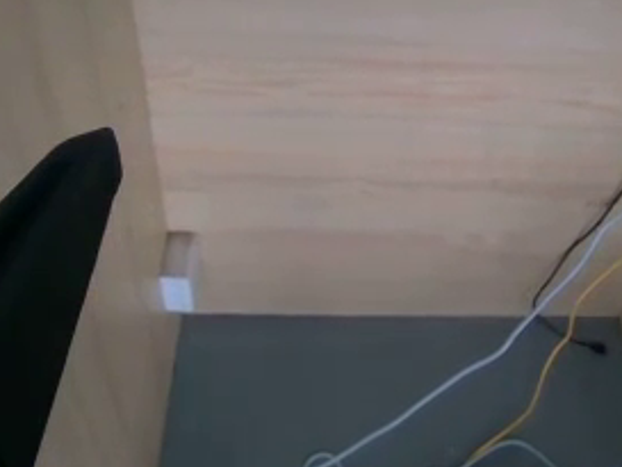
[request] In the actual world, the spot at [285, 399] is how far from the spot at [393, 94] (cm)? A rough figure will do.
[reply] 50
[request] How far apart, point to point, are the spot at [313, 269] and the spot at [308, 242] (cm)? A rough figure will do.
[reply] 7
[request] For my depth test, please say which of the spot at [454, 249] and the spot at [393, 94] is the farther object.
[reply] spot at [454, 249]
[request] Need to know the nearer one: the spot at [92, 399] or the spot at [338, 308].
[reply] spot at [92, 399]
